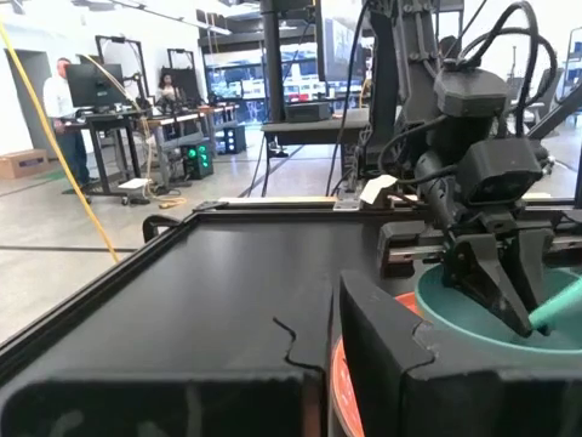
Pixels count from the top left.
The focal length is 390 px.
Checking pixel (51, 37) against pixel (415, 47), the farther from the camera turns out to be pixel (51, 37).
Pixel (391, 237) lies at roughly 31.4 centimetres from the camera.
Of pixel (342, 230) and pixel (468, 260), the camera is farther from pixel (342, 230).
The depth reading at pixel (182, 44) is 557.7 centimetres.
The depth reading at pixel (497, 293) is 28.4 centimetres.
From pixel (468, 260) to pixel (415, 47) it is 27.9 centimetres.
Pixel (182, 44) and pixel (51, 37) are 163.6 centimetres apart.
